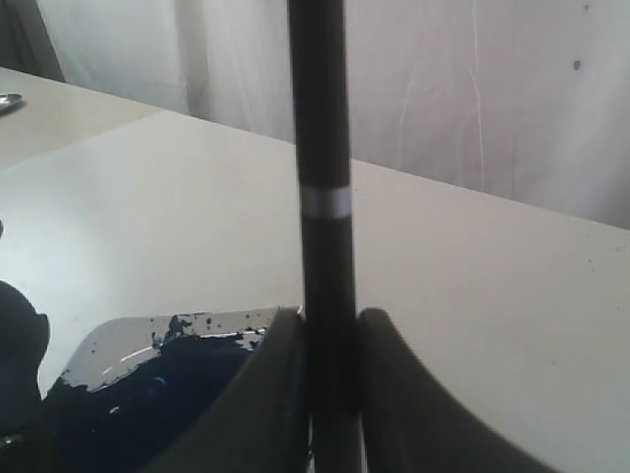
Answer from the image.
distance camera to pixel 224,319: 23 in
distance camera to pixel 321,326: 4 in
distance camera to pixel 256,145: 42 in
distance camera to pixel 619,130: 25 in
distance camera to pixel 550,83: 26 in
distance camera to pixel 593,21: 23 in
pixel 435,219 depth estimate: 28 in
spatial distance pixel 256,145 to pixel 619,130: 25 in
